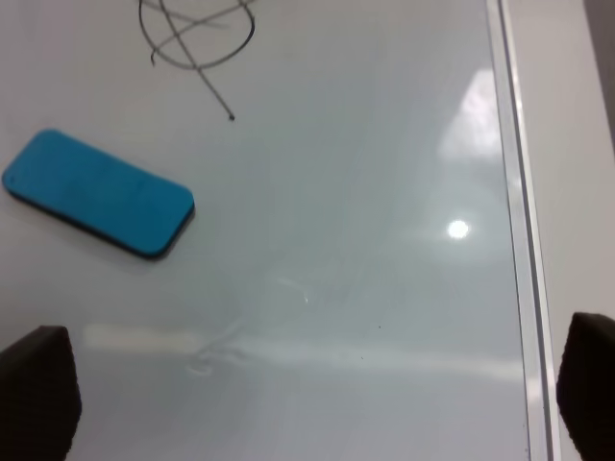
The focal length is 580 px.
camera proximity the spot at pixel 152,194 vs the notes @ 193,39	The spot at pixel 152,194
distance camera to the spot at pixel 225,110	16 in
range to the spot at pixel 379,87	17 in
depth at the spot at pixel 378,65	17 in
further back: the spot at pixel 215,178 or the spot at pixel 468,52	The spot at pixel 468,52
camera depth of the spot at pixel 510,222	16 in
